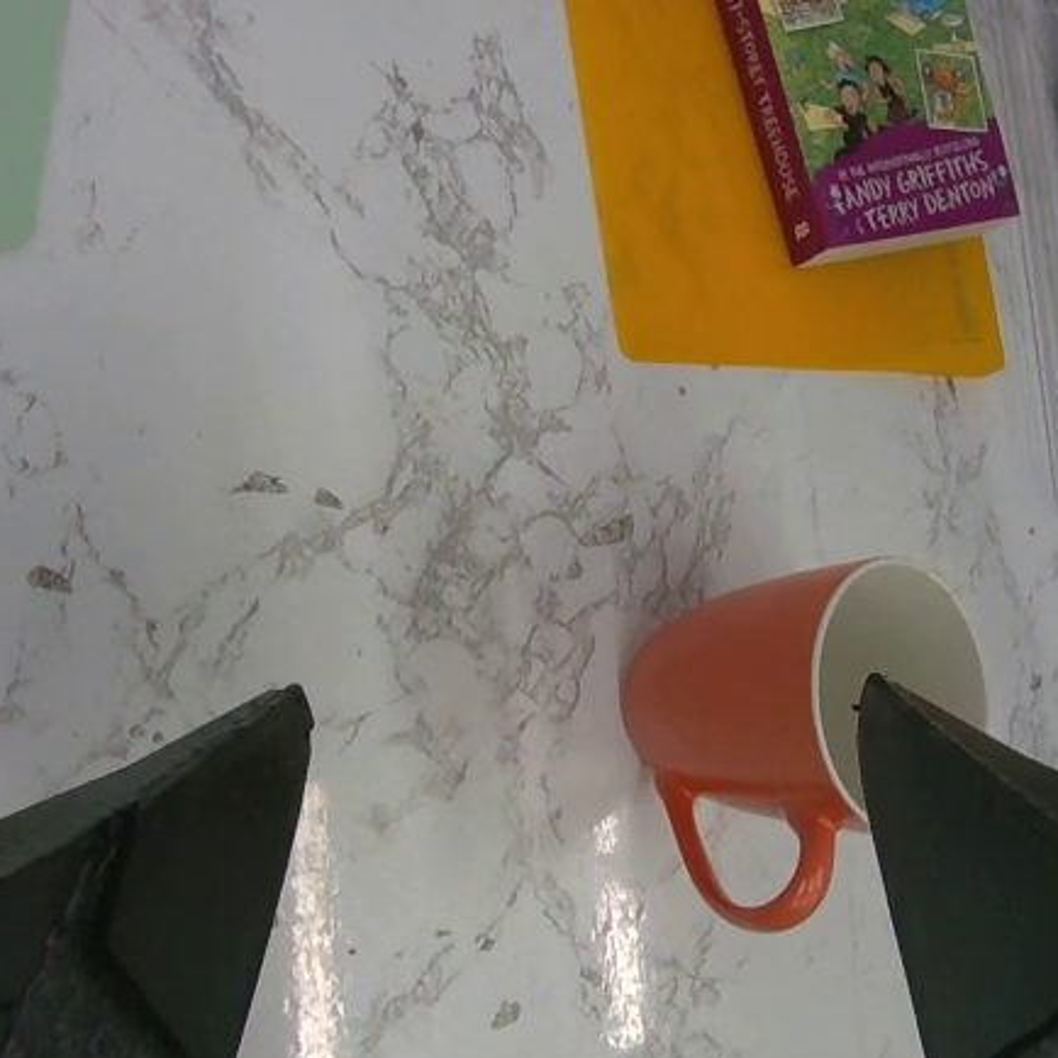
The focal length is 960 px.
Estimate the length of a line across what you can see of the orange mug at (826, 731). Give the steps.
Real span ≈ 11.4 cm
Edge pixels: (663, 803), (982, 663)
Span in the image = √((982 − 663)² + (803 − 663)²) = 348 px
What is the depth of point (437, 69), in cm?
33.3
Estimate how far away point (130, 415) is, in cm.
26.3
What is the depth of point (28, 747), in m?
0.240
